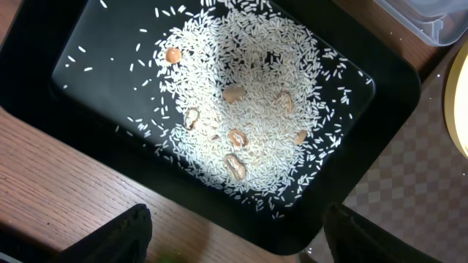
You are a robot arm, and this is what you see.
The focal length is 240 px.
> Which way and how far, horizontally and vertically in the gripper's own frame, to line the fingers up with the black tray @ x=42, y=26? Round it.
0.14 m to the left / 0.07 m up.
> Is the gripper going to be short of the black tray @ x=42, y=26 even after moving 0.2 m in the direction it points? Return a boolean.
False
